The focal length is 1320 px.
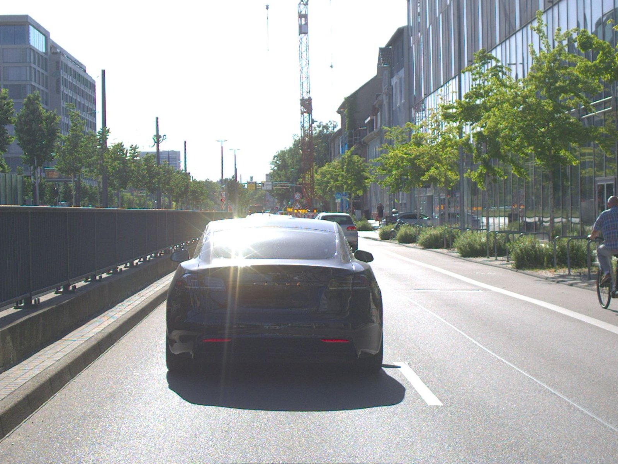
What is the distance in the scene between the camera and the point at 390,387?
11291 mm

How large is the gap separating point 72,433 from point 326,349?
9.23 ft

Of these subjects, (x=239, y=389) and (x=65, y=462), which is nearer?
(x=65, y=462)

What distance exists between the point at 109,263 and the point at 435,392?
8470mm

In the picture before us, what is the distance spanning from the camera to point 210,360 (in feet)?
35.9

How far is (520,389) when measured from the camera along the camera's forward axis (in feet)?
36.9

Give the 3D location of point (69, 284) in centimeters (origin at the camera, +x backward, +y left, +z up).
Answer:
(-1529, 277, -61)

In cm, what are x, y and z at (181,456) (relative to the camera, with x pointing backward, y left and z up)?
(-796, 77, -134)

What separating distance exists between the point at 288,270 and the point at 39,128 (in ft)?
147

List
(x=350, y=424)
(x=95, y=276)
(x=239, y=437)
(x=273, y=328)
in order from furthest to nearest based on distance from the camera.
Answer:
(x=95, y=276)
(x=273, y=328)
(x=350, y=424)
(x=239, y=437)

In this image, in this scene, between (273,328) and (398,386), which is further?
(398,386)

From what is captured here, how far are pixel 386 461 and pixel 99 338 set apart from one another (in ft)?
20.9

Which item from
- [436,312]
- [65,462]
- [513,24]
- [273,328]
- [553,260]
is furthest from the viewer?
[513,24]

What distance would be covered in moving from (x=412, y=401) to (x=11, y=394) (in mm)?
3081

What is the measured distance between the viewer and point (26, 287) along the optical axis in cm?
1260

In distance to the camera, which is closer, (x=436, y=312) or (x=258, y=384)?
(x=258, y=384)

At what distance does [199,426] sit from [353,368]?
2559 millimetres

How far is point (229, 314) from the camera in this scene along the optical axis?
35.6ft

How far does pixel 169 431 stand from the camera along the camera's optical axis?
29.2ft

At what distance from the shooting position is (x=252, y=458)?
314 inches

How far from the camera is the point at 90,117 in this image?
6453cm

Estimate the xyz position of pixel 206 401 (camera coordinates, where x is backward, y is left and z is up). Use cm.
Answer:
(-1026, 79, -131)

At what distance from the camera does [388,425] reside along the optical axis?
935cm
